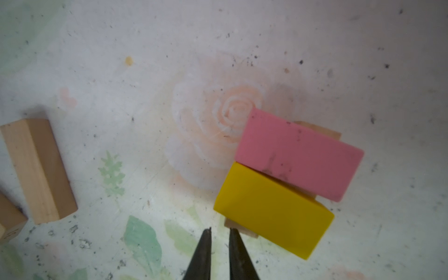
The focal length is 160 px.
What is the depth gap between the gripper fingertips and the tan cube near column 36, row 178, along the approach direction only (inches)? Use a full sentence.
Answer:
The axial distance from the jaws to the tan cube near column 36, row 178 is 1.5 in.
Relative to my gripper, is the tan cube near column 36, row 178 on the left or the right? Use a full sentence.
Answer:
Relative to the end effector, the tan cube near column 36, row 178 falls on the left.
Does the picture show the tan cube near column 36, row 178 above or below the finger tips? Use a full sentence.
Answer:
The tan cube near column 36, row 178 appears above the finger tips in the picture.
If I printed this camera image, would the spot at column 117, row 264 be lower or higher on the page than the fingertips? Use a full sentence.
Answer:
In the camera image, the spot at column 117, row 264 appears lower than the fingertips.
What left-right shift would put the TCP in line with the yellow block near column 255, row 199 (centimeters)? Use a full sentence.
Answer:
With respect to the gripper tips, the lateral displacement of the yellow block near column 255, row 199 is 2.1 cm right.
